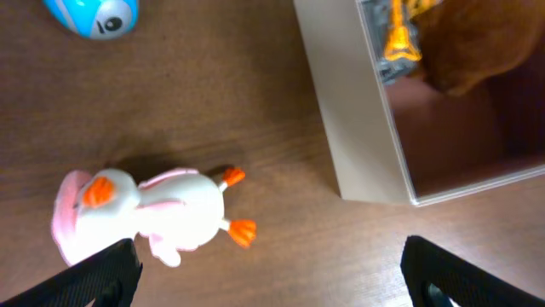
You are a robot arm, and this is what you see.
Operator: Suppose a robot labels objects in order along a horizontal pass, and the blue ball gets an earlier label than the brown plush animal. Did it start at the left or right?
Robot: left
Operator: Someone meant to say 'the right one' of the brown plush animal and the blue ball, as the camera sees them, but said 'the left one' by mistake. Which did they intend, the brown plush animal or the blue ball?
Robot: the brown plush animal
